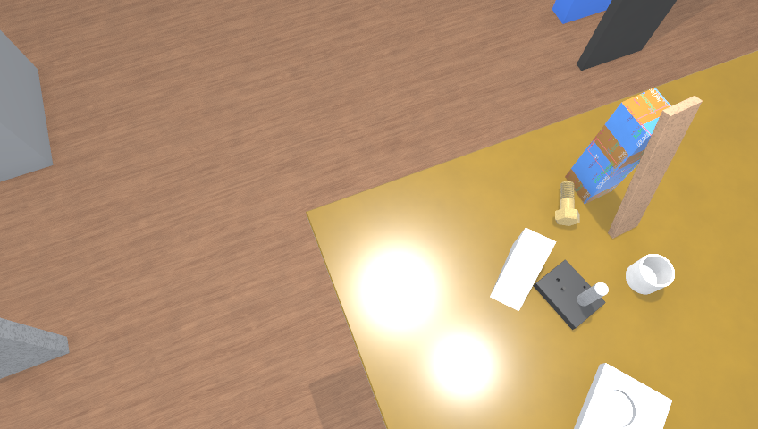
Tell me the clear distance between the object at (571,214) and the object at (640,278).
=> Approx. 93mm
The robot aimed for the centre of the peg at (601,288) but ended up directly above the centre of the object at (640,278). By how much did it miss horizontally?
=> Approx. 102mm
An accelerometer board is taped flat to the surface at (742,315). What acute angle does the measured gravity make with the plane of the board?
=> Approx. 90 degrees
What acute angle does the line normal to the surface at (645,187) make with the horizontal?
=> Approx. 16 degrees
